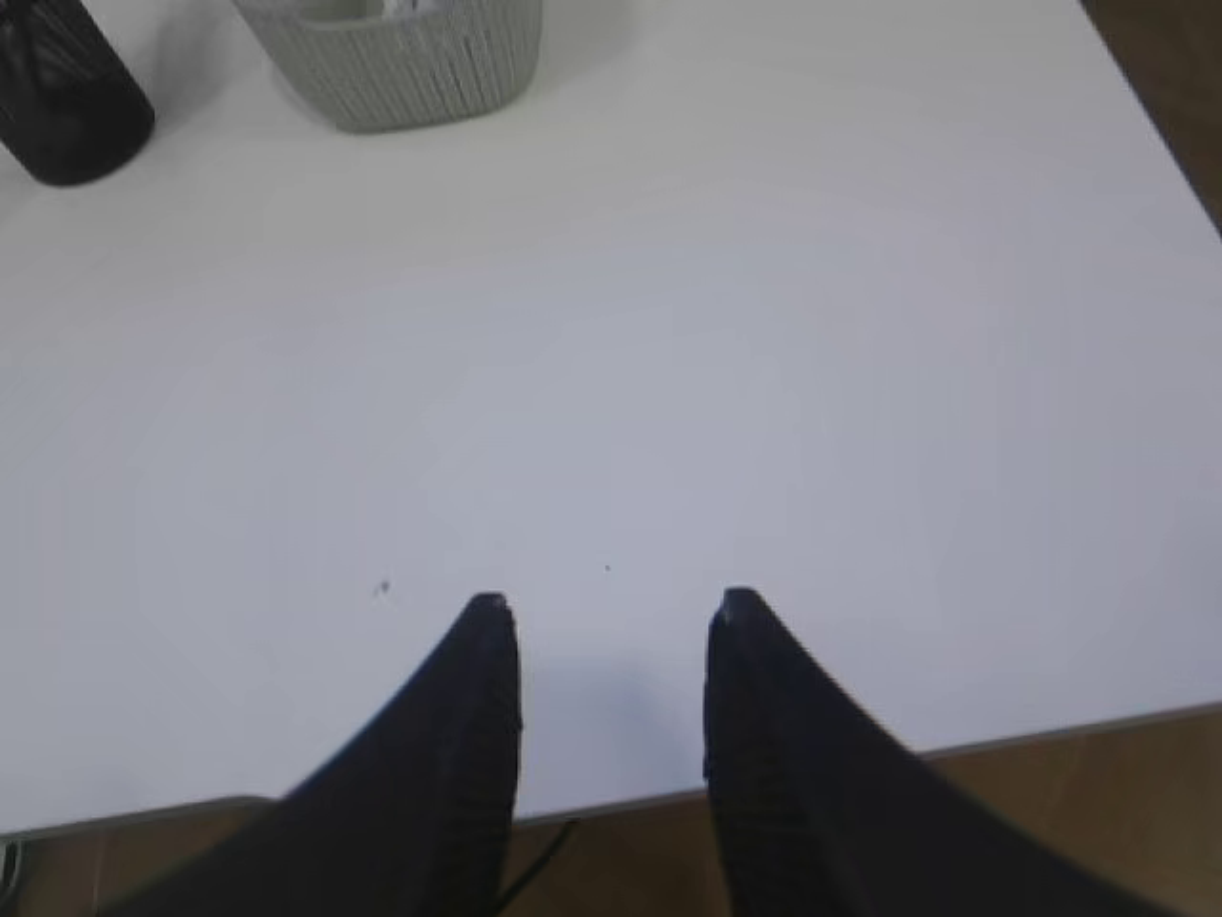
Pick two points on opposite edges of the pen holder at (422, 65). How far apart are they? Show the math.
Actual size ≈ 13.3 cm
Edge pixels: (277, 65), (535, 65)
Size in the image = 535 − 277 = 258 px
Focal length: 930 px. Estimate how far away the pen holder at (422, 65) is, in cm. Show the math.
Depth = focal length × actual size / size in the image = 930 × 13.3 / 258 = 47.9 cm
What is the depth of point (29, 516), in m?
0.431
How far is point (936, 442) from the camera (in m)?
0.390
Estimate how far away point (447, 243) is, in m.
0.479
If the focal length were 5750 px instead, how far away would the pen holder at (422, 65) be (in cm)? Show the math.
Depth = focal length × actual size / size in the image = 5750 × 13.3 / 258 = 296.4 cm
